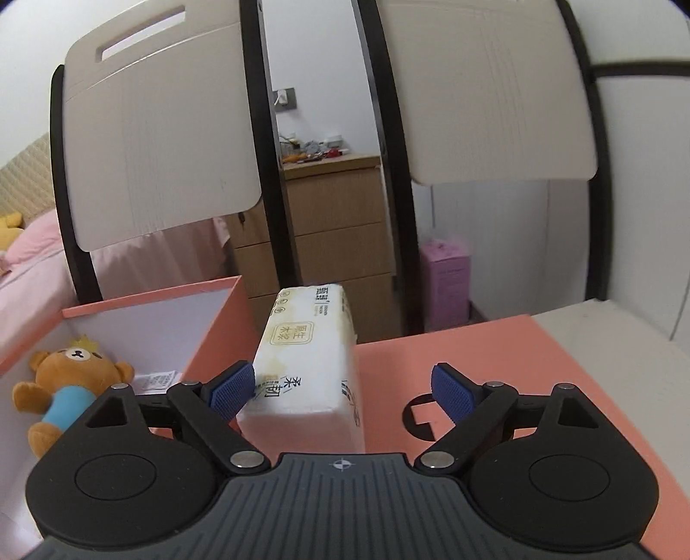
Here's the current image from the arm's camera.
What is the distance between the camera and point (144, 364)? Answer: 36.2 centimetres.
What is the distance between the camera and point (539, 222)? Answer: 57.5 centimetres.
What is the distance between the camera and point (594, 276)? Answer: 38.4 centimetres.
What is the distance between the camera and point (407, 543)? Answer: 3.9 centimetres.
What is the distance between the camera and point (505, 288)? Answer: 77.7 centimetres.
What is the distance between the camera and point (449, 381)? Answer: 11.9 centimetres.
